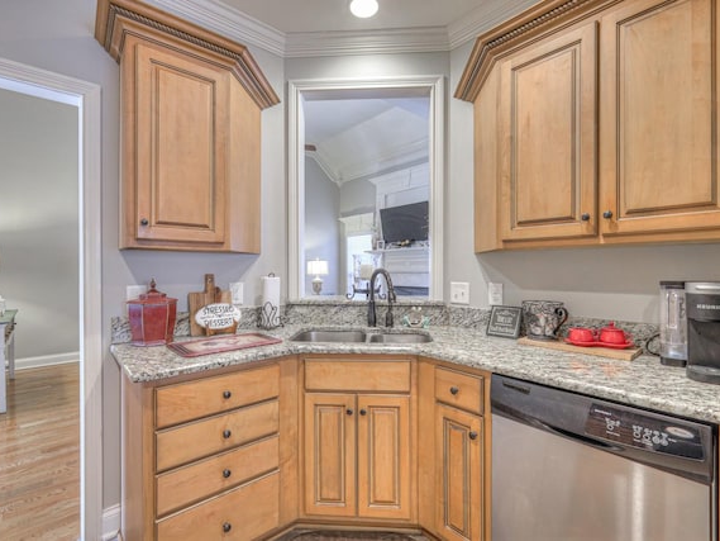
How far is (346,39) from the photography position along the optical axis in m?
2.33

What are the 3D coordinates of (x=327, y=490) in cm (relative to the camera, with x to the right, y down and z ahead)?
(-16, 104, 173)

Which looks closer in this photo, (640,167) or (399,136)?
(640,167)

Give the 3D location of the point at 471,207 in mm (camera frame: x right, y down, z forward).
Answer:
(662, -376, 2167)

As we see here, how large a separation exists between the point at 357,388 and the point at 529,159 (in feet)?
4.32

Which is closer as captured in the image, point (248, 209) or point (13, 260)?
point (248, 209)

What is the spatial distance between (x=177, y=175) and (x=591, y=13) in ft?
6.19

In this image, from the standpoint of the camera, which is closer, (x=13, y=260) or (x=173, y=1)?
(x=173, y=1)

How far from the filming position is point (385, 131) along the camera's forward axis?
553 cm

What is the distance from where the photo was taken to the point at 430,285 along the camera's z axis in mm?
2349

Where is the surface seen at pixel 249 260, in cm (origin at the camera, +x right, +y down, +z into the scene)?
(-67, -6, 223)

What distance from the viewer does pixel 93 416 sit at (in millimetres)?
1729

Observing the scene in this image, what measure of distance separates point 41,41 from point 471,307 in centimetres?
249

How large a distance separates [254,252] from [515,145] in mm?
1482

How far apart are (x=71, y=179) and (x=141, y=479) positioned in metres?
5.38

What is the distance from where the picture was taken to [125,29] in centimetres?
157

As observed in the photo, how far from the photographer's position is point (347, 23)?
7.34ft

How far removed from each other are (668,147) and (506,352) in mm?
954

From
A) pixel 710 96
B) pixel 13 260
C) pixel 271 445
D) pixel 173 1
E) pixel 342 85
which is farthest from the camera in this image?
pixel 13 260

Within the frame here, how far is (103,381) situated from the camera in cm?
175

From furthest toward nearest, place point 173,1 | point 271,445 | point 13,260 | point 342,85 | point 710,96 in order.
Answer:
point 13,260 > point 342,85 > point 173,1 > point 271,445 > point 710,96

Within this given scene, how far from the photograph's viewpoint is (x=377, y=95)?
96.8 inches

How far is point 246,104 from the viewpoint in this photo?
202 centimetres
